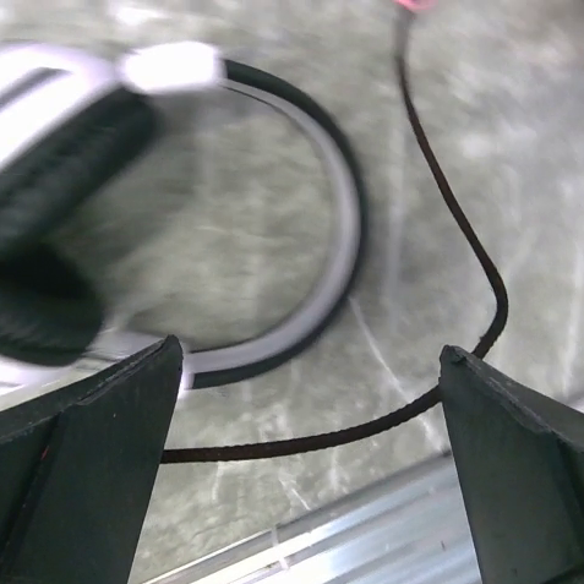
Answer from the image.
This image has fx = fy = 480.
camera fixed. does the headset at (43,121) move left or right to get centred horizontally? right
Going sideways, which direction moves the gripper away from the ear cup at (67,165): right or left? right
